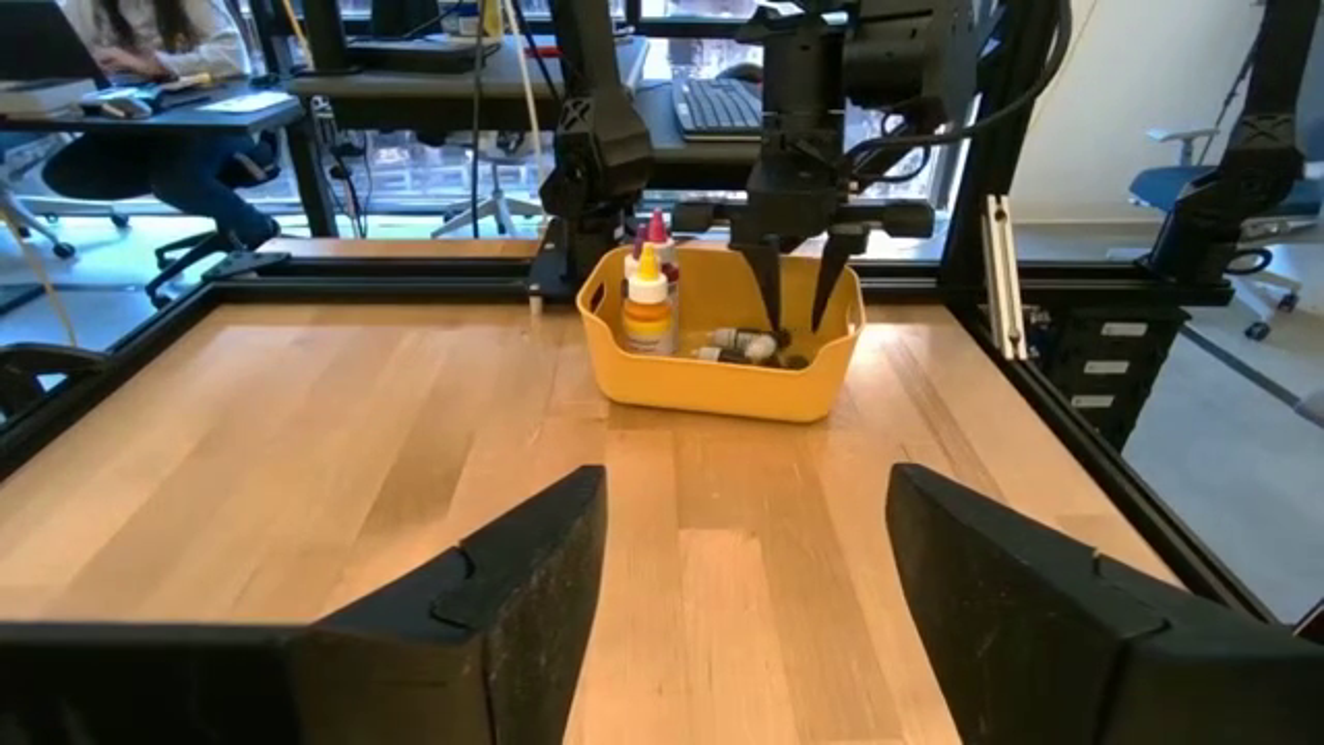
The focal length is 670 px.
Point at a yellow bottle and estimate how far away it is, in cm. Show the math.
Location: (646, 309)
Edges: (648, 245), (648, 352)
Size in the image = 352 − 245 = 107 px
Physical size ≈ 7.7 cm
Depth = focal length × physical size / size in the image = 670 × 7.7 / 107 = 48.2 cm
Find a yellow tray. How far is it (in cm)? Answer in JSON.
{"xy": [687, 383], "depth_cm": 46.7}
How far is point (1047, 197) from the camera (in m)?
2.972
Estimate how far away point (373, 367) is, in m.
0.542
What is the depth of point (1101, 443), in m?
0.473
